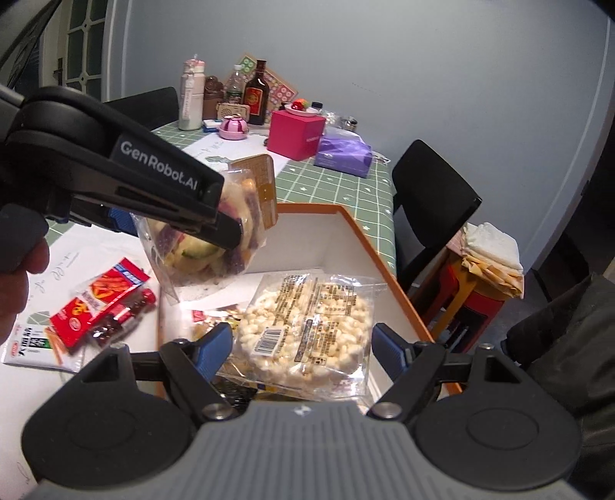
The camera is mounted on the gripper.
### What depth does the camera see point <278, 75> at? I need it in centimetres.
90.8 centimetres

### Estimate the distance between the camera and the box floor at pixel <246, 288>. I need it in centimetres.
38.2 centimetres

### Tell me how far into the scene point <331, 35> sits, measured from the camera. I need it in centimetres.
77.6 centimetres

### how far past point <274, 418> is point <199, 178>, depth-wise
I need it in centimetres.
4.1 centimetres

